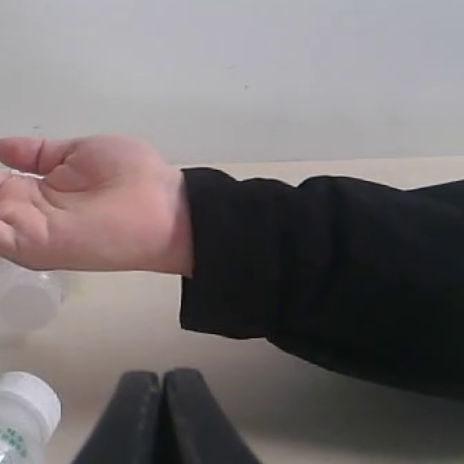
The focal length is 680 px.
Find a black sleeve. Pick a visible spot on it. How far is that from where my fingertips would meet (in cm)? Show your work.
Where the fingertips would meet: at (161, 422), depth ≈ 12.0 cm
Black sleeve: at (453, 289), depth ≈ 31.1 cm
Ahead = object depth - fingertip depth = 31.1 - 12.0 = 19.1 cm
Right of the fingertips ≈ 13.5 cm
Down from the fingertips ≈ -0.7 cm
Total distance = sqrt(ahead^2 + right^2 + down^2) = sqrt(19.1^2 + 13.5^2 + (-0.7)^2) = 23.4 cm
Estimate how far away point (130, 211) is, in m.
0.32
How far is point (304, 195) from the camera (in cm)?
33.5
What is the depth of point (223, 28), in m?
0.63
